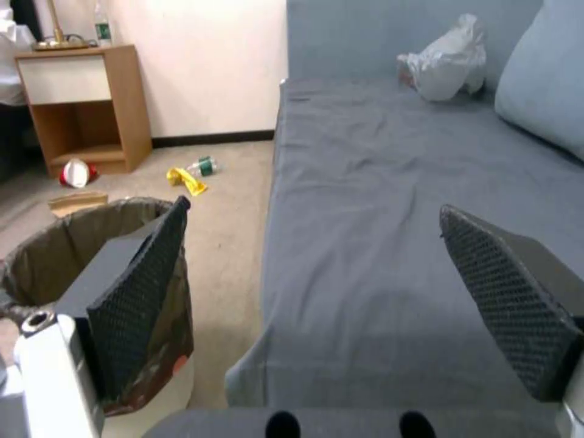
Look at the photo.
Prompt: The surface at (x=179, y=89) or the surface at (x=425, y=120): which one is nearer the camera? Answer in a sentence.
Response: Comparing how far the surface at (x=179, y=89) and the surface at (x=425, y=120) are from the camera, the nearer is the surface at (x=425, y=120).

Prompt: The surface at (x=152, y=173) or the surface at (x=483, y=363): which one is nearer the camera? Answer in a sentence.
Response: Comparing how far the surface at (x=152, y=173) and the surface at (x=483, y=363) are from the camera, the nearer is the surface at (x=483, y=363).

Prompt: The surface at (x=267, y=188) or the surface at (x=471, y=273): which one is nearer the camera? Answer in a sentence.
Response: Comparing how far the surface at (x=267, y=188) and the surface at (x=471, y=273) are from the camera, the nearer is the surface at (x=471, y=273).

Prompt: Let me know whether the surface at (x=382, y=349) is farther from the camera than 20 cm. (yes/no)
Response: Yes

